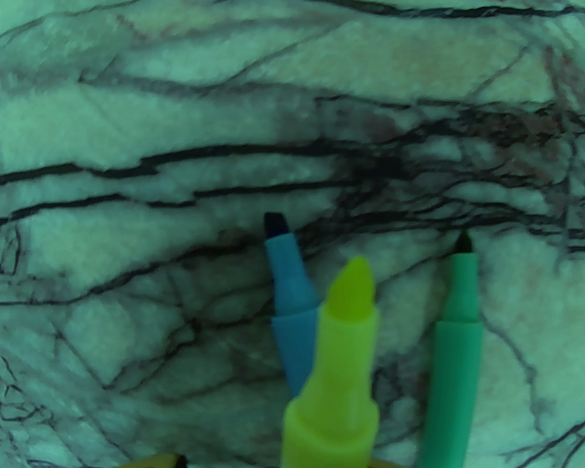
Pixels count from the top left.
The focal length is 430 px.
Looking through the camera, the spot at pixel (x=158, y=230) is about 11cm away.
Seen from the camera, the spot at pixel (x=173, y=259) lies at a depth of 11cm.
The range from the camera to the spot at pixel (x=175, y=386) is 11cm.
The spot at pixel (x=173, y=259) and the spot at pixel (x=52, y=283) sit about 4cm from each other.
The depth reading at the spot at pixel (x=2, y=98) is 11cm.
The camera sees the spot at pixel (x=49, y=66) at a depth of 11cm.
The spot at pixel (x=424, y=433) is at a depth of 11cm.
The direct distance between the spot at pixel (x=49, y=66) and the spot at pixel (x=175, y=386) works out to 10cm.
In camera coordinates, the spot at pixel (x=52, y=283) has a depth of 11cm.
